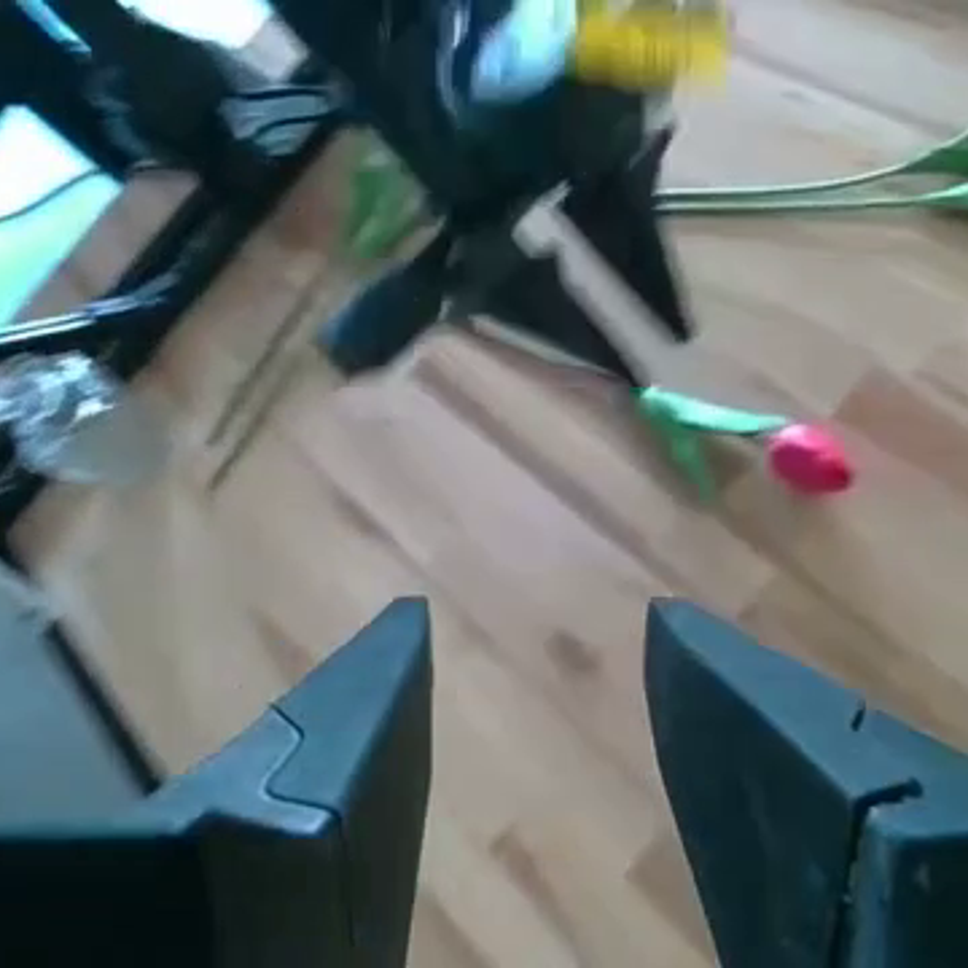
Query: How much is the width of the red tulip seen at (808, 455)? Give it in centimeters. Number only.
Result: 3.8
